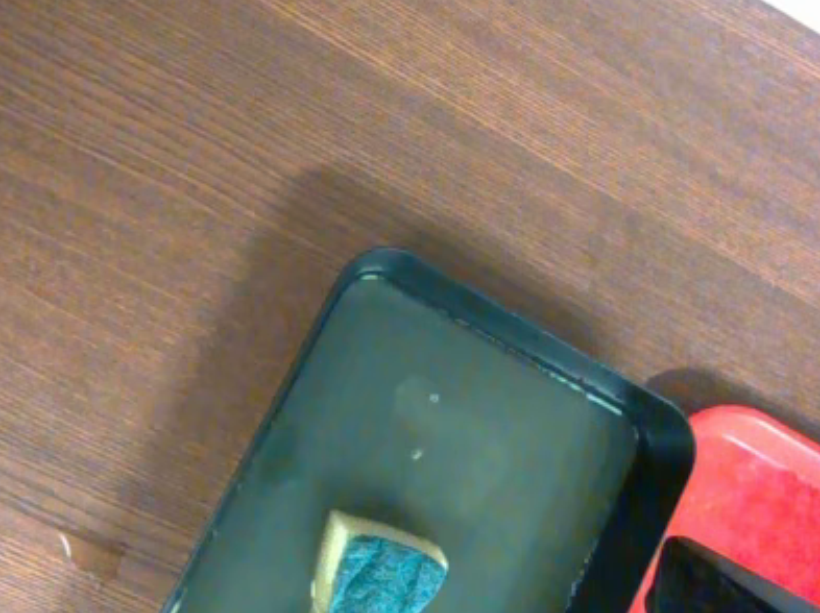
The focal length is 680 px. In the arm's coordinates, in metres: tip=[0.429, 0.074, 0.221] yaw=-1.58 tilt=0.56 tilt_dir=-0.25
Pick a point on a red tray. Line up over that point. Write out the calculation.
Red tray: at (783, 505)
Going straight down, the gripper lands at: (250, 453)
Error right in the picture ≈ 0.286 m
Error up in the picture ≈ -0.030 m
Picture right, in the arm's axes = (cos(yaw), sin(yaw)) = (cos(-1.58), sin(-1.58)) = (-0.009, -1.000)
Picture up, in the arm's axes = (-sin(yaw), cos(yaw)) = (1.000, -0.009)
Move = error right · picture right + error up · picture up = 0.286 · (-0.009, -1.000) + (-0.030) · (1.000, -0.009) = (-0.033, -0.286) m
New position = tip + move = (0.429, 0.074) + (-0.033, -0.286) = (0.396, -0.212) m
Distance to move = √((-0.033)² + (-0.286)²) = 0.288 m
Lined up before the move (within 0.02 m)? 0.288 ≥ 0.02, so no
